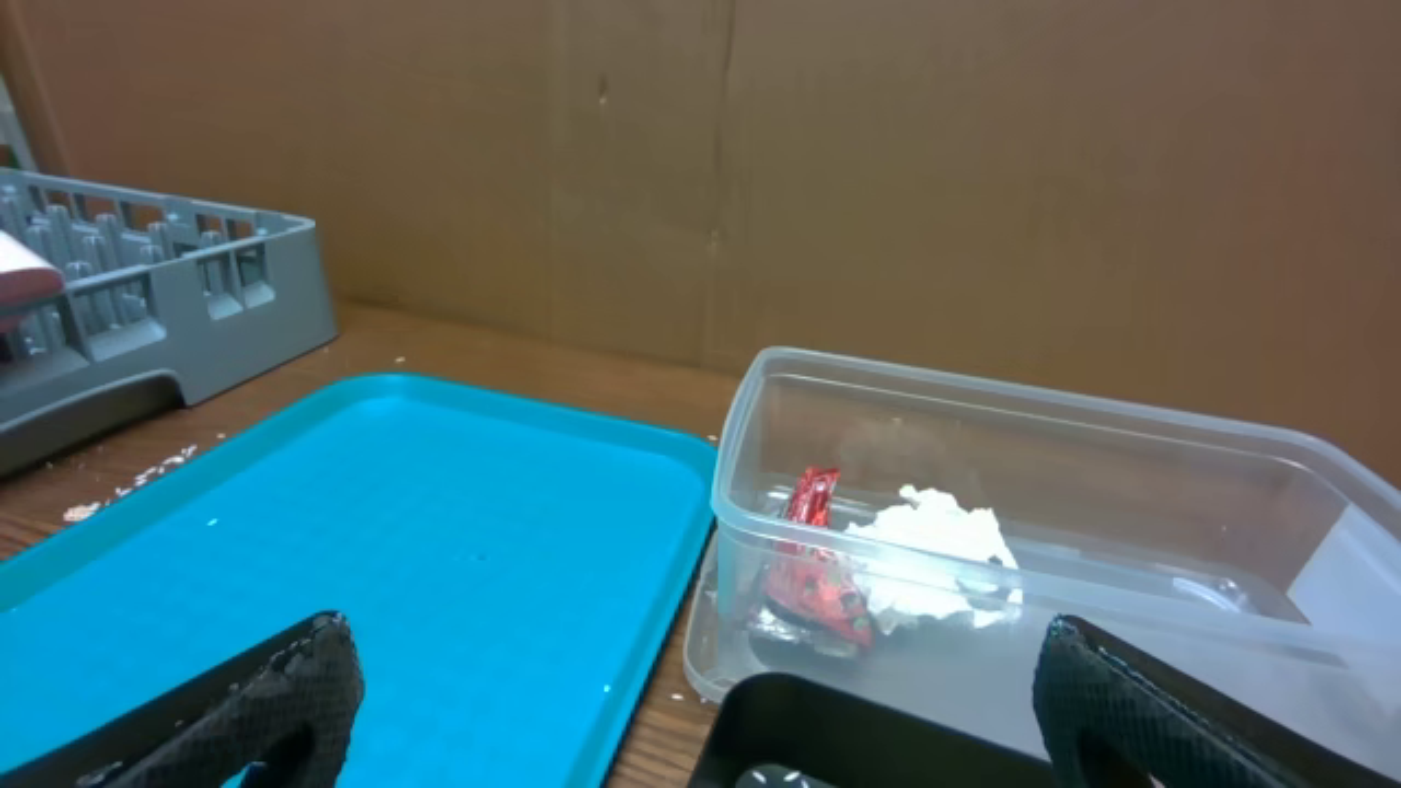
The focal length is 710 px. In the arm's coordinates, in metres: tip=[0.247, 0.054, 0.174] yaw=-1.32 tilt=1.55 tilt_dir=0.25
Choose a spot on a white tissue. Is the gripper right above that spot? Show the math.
White tissue: pixel (927, 524)
Going straight down, the gripper lands: below the picture
Gap right in the picture ≈ 0.138 m
Gap up in the picture ≈ 0.243 m
Picture right, in the arm's axes = (cos(yaw), sin(yaw)) = (cos(-1.32), sin(-1.32)) = (0.248, -0.969)
Picture up, in the arm's axes = (-sin(yaw), cos(yaw)) = (0.969, 0.248)
Move = gap right * picture right + gap up * picture up = 0.138 * (0.248, -0.969) + 0.243 * (0.969, 0.248) = (0.270, -0.073) m
Goal = tip + move = (0.247, 0.054) + (0.270, -0.073) = (0.517, -0.019) m
Distance to move = sqrt(0.270^2 + (-0.073)^2) = 0.280 m
Lined up (within 0.02 m)? 0.280 >= 0.02, so no
